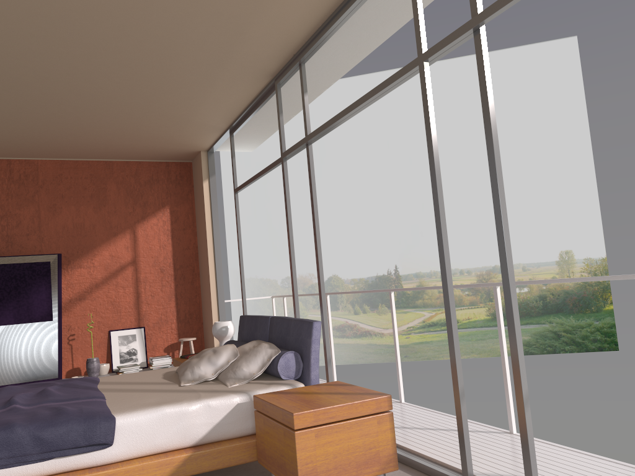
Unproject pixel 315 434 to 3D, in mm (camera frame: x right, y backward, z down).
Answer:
(-11, -2695, 962)

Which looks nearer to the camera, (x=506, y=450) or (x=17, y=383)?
(x=506, y=450)

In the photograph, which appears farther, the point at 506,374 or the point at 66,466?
the point at 506,374

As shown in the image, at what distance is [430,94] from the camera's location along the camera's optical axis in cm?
310

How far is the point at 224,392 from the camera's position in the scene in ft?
11.0

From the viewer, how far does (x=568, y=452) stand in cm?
322

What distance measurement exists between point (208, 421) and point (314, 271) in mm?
21381

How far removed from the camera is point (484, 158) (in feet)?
75.4

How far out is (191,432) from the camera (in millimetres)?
3144

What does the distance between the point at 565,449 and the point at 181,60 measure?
159 inches

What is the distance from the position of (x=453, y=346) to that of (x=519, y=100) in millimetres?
22131

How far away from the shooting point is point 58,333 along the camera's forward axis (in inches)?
264

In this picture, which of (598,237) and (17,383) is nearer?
(17,383)

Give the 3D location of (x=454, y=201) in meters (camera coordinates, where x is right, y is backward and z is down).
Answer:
(5.77, -23.20, -1.53)

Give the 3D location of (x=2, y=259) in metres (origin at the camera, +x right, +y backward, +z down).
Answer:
(-3.77, -6.59, 0.26)

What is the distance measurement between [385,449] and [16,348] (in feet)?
17.5

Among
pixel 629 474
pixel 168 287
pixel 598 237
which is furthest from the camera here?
pixel 598 237

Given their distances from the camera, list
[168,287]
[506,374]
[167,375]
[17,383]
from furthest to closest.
1. [168,287]
2. [17,383]
3. [167,375]
4. [506,374]

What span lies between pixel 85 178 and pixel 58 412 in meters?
5.10

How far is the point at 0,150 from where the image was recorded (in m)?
6.76

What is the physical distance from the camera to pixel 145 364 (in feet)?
24.3

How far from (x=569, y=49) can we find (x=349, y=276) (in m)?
13.0

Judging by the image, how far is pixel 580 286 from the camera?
2175 cm
